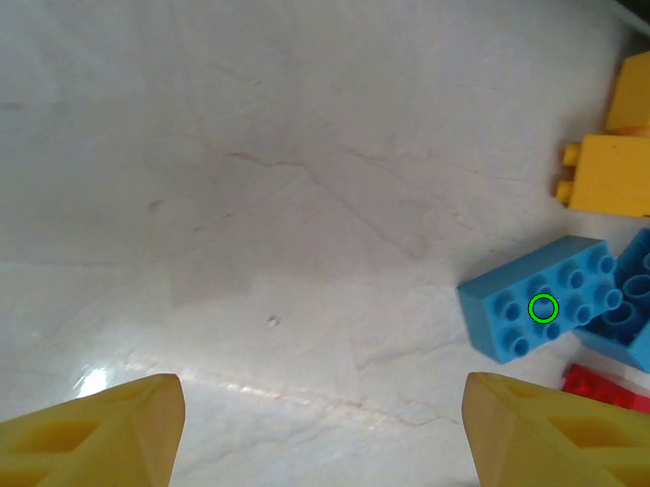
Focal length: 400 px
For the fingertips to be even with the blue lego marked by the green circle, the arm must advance 7 cm.
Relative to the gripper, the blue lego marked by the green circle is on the right.
